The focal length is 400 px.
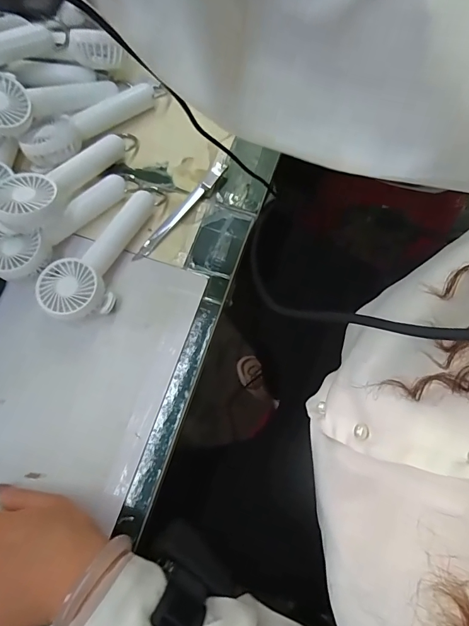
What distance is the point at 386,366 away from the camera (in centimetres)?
23.0

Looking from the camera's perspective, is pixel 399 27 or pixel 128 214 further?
pixel 128 214

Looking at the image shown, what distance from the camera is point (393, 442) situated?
0.22 m

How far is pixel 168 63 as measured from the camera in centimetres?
19.1

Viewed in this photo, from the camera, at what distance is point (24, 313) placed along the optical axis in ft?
1.32

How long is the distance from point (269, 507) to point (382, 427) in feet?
1.41

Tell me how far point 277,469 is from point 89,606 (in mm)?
414

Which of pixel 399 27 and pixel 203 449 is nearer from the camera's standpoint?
pixel 399 27

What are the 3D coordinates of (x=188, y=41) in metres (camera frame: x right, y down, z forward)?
(-0.021, -0.125, 0.188)

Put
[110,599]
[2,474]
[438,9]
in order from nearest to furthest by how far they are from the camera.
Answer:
[438,9], [110,599], [2,474]

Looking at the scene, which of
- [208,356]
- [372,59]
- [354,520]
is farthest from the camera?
[208,356]

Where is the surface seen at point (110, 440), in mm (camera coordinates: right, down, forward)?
(-113, 117, 366)

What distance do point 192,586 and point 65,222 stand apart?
339mm

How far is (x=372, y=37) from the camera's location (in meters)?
0.19

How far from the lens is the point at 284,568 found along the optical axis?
0.52 meters

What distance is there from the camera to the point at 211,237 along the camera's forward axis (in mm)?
414

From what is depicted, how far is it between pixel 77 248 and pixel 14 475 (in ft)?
0.72

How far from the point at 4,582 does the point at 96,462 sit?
10.6cm

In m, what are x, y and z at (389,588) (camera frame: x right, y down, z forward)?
(0.074, 0.132, 0.186)

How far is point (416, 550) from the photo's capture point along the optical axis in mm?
190

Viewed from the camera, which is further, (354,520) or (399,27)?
(354,520)

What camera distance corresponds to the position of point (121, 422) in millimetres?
371

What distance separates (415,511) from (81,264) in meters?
0.33
